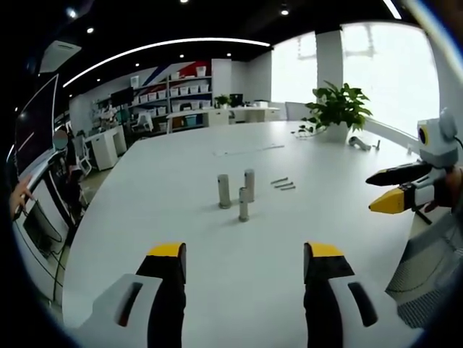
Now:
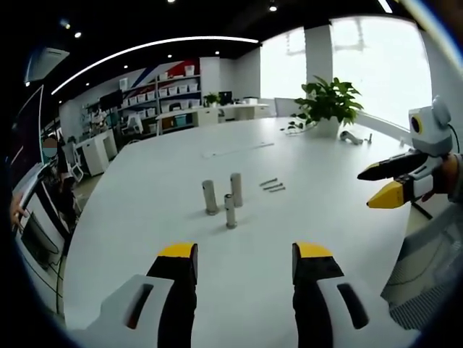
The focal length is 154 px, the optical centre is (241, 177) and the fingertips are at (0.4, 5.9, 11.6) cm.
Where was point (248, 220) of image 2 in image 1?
[259, 215]
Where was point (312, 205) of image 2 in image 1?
[320, 205]
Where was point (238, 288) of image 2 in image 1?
[247, 282]
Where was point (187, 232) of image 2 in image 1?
[199, 224]
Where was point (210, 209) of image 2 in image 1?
[223, 203]
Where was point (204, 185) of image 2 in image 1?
[219, 178]
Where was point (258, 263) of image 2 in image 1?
[269, 257]
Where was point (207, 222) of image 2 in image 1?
[219, 215]
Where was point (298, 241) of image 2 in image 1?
[310, 241]
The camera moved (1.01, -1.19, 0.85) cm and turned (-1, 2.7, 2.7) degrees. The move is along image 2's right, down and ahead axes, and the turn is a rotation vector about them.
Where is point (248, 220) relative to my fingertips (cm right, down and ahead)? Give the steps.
In image 1: (259, 215)
Lens distortion: small
Without the rotation = (259, 215) rotated by (1, -2.7, -2.7) degrees = (253, 211)
Disparity in y = 211 − 220 = -9 px, too small to triangulate
Estimated depth ≈ 26.4 cm
Right of the camera = (x − centre x) × depth ÷ focal length = (248 − 241) × 26.4 ÷ 154 = 1.2 cm
Down from the camera = (y − centre y) × depth ÷ focal length = (220 − 177) × 26.4 ÷ 154 = 7.4 cm
From the fingertips = (right, down, depth) − fingertips = (1.2, 7.4, 26.4) − (0.4, 5.9, 11.6) = (0.8, 1.5, 14.8) cm
Between the fingers? no
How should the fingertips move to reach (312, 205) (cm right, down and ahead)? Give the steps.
In image 1: (320, 205)
Lens distortion: too large to triangulate
Estimated depth ≈ 28.6 cm
Right of the camera ≈ 14.4 cm
Down from the camera ≈ 5.6 cm
From the fingertips = (right, down, depth) − fingertips = (14.4, 5.6, 28.6) − (0.4, 5.9, 11.6) = (14.0, -0.3, 17.0) cm
Between the fingers? no
